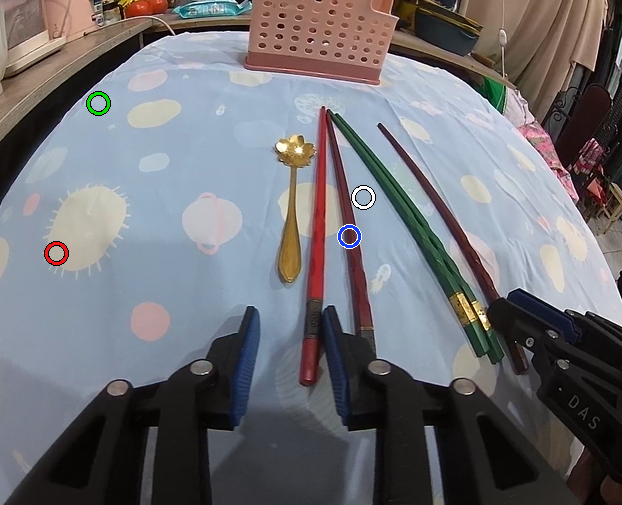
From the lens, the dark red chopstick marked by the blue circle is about 160 mm away.
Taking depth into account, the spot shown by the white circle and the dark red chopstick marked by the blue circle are 37 mm apart.
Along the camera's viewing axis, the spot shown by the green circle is 209 mm out.
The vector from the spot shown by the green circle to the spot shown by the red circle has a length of 203 mm.
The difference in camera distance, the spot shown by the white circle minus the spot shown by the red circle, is 67 mm.
